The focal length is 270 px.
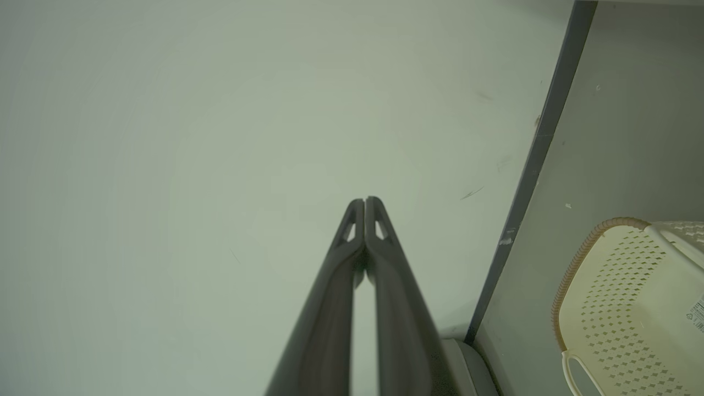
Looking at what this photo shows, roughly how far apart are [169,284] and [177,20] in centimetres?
49.3

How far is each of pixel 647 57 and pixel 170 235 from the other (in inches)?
32.07

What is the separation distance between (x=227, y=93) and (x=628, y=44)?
1.982 ft

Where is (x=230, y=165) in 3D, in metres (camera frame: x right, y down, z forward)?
(-0.202, -0.050, 0.454)

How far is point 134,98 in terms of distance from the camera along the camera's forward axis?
397 millimetres

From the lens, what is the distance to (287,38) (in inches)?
15.96

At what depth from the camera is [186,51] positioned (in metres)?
0.389

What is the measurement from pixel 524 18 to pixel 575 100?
0.174m

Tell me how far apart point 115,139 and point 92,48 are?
130 millimetres

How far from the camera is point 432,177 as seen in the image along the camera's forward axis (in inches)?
21.08

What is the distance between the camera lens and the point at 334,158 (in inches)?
18.63

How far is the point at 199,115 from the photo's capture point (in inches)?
16.53

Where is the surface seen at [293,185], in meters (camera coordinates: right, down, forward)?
(-0.101, -0.018, 0.479)

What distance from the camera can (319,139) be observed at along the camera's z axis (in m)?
0.459

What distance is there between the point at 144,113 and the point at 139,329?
1.632 feet

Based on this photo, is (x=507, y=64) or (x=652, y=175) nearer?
(x=652, y=175)

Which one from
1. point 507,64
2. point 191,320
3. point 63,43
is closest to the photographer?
point 63,43

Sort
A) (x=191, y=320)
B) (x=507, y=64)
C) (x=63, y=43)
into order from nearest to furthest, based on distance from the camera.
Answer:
(x=63, y=43) < (x=507, y=64) < (x=191, y=320)

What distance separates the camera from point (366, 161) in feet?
1.595

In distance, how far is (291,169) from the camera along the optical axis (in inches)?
18.38

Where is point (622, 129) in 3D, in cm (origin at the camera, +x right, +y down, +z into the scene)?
(42.4, -10.3, 41.0)

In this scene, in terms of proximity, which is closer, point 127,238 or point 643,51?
point 643,51

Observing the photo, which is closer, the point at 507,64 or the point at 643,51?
the point at 643,51
